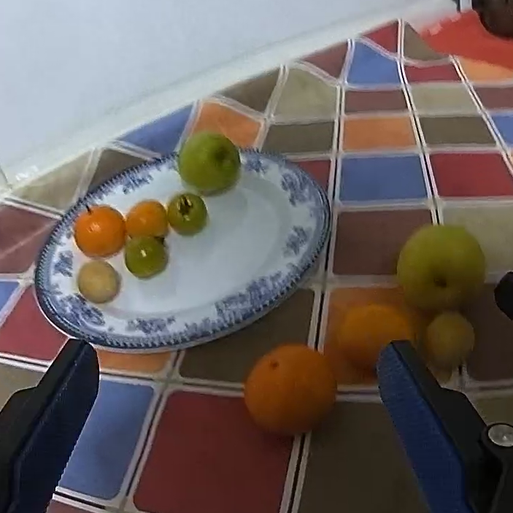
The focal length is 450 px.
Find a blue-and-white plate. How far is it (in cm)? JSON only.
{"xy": [265, 234], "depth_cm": 30.7}
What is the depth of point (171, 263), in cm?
30.6
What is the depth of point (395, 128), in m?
0.40
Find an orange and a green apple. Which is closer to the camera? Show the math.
Orange: at (289, 392), depth ~ 17.8 cm
Green apple: at (439, 260), depth ~ 20.4 cm
Compare the depths: 17.8 < 20.4
Closer to the camera: orange
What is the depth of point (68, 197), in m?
0.38
